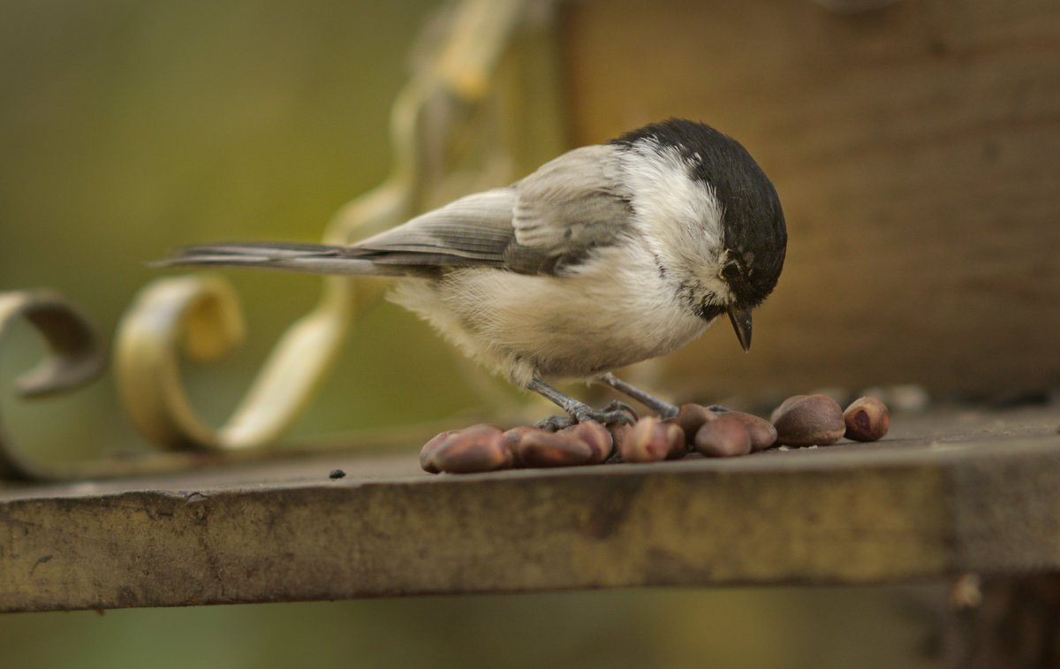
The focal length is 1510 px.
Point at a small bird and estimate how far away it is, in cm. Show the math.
Location: (577, 259)
Edges: (157, 263), (784, 238)
Apparent size = √((784 - 157)² + (263 - 238)²) = 627 px
Real size ≈ 11.3 cm
Depth = focal length × real size / apparent size = 1510 × 11.3 / 627 = 27.2 cm
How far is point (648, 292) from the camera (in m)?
0.263
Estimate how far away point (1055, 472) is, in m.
0.196
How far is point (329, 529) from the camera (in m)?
0.215
